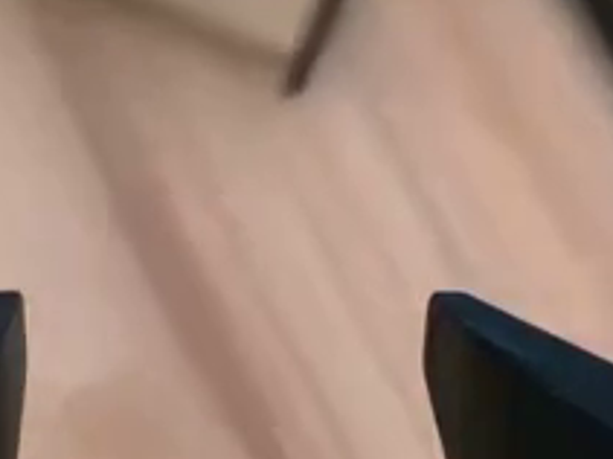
What depth would a depth sensor at the camera report for pixel (498, 457)? Report lengths in inches. Answer: 3.8
Depth to pixel (541, 140), please. Report lengths in inches. Answer: 20.4
Need depth of pixel (280, 373) from the camera. Report lengths in inches. Answer: 18.8
Determine whether pixel (405, 451) is positioned farther from the camera than pixel (530, 408). Answer yes or no. Answer: yes
What's the length of the vector from pixel (498, 457) to pixel (530, 408)? Report lengths in inches. Answer: 0.4
